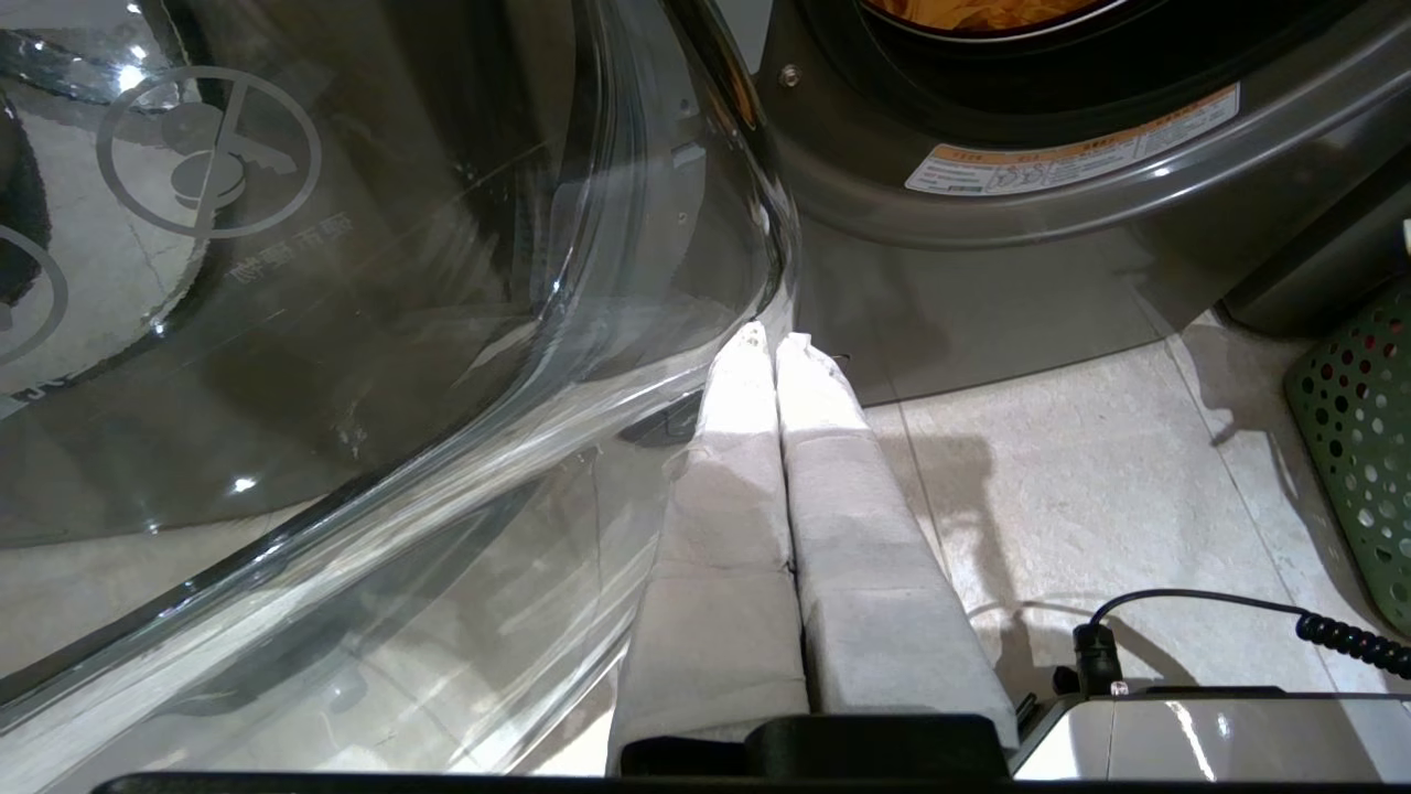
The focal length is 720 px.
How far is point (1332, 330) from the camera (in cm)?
82.2
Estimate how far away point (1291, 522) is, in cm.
76.4
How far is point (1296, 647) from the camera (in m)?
0.708
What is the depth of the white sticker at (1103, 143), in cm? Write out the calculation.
Physical size ≈ 25.4 cm
Edges: (905, 185), (1233, 117)
Size in the image = √((1233 − 905)² + (185 − 117)²) = 335 px
Depth = focal length × physical size / size in the image = 720 × 25.4 / 335 = 54.6 cm
